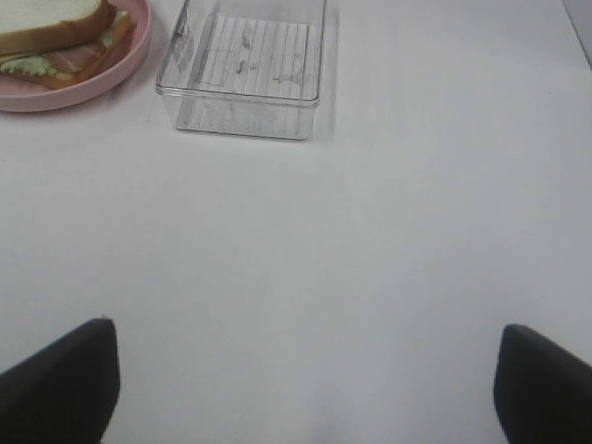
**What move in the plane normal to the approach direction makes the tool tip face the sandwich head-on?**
21.5 cm left and 5.9 cm up.

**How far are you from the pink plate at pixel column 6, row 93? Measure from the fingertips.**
Roughly 44.3 cm.

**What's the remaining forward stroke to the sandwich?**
37.5 cm or so.

